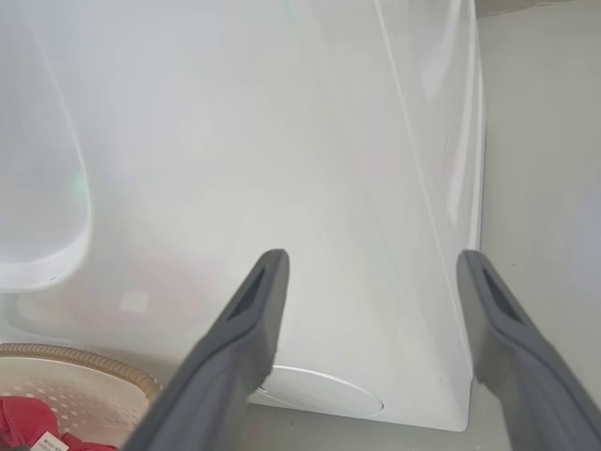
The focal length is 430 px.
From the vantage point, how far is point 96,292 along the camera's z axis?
0.808ft

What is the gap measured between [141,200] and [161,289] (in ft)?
0.24

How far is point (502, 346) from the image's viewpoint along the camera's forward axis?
0.07 meters

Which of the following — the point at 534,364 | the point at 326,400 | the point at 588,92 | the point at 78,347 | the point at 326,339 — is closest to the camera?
the point at 534,364

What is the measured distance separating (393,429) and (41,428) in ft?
0.97

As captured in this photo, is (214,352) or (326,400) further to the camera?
(326,400)

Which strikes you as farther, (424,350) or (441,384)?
(441,384)

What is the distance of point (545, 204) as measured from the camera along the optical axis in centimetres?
40.3

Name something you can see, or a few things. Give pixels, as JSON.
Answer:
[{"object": "big white front-loading washing machine", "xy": [195, 98]}]

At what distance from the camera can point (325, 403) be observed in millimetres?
318

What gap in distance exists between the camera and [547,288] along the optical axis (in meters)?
0.35

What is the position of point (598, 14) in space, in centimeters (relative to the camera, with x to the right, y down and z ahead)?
(44.8, -31.8, 55.3)

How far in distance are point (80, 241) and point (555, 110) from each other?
0.52m

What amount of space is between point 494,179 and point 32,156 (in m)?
0.42

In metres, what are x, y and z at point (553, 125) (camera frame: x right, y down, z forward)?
(0.304, -0.118, 0.462)

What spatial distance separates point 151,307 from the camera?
242mm

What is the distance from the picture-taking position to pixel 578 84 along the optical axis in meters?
0.49

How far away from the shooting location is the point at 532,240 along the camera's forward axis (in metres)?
0.39
